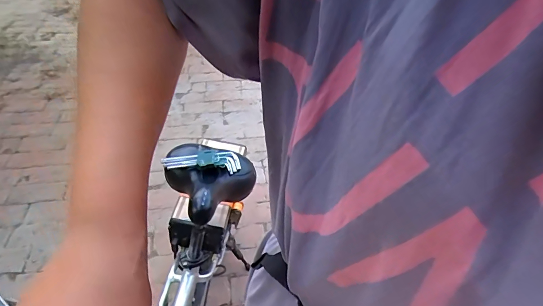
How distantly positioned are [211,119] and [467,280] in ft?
7.018

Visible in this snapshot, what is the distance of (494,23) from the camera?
0.141m

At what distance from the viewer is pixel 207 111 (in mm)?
2286

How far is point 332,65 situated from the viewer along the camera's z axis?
7.76 inches

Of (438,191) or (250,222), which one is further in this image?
(250,222)

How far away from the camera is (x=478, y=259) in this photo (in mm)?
154

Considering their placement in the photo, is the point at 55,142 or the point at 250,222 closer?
the point at 250,222

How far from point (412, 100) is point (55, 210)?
1996mm

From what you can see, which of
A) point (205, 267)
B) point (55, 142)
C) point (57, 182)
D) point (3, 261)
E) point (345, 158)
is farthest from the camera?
point (55, 142)

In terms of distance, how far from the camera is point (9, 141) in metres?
2.114

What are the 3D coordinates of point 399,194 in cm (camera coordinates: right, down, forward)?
(6.3, 2.0, 16.5)

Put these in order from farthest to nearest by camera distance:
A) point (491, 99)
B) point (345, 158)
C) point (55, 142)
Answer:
1. point (55, 142)
2. point (345, 158)
3. point (491, 99)

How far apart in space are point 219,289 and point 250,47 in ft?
4.346

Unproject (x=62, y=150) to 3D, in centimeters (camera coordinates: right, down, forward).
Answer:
(-129.0, -1.2, 209.7)

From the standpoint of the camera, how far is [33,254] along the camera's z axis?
5.093 ft

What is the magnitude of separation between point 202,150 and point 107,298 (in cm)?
63.4

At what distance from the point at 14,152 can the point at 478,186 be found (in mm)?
2512

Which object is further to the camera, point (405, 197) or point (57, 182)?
point (57, 182)

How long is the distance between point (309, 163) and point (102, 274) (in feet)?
0.467

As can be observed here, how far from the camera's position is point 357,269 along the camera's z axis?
8.56 inches

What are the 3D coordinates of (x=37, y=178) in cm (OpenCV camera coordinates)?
(-130.9, 14.4, 190.0)

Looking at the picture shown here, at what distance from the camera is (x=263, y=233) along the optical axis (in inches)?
62.79

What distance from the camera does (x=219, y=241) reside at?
0.977 m
